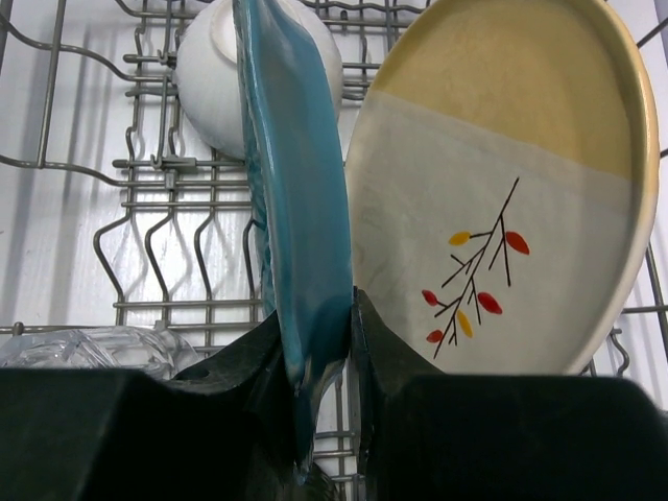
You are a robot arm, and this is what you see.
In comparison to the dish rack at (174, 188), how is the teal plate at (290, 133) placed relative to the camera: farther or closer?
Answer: closer
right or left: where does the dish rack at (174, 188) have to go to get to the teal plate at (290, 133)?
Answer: right
